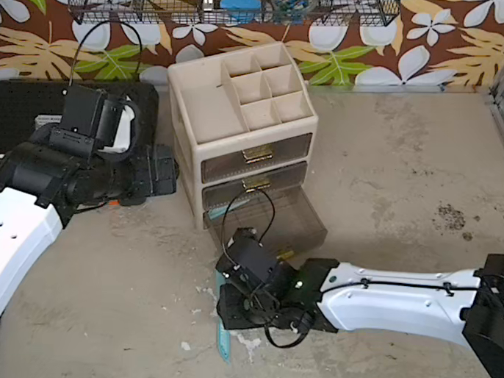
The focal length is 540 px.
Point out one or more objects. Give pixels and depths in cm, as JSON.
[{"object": "blue item in basket", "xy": [240, 4], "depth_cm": 96.9}]
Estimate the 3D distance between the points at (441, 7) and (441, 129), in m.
0.264
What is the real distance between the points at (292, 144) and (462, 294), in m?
0.412
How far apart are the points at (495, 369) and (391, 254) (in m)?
0.522
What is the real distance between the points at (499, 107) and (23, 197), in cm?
114.8
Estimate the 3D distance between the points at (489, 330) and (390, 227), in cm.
56.1
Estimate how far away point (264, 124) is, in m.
0.849
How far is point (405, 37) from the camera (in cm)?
116.2
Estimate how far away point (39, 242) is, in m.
0.500
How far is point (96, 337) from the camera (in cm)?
88.2
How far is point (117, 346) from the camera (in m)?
0.879
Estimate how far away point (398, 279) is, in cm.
56.6
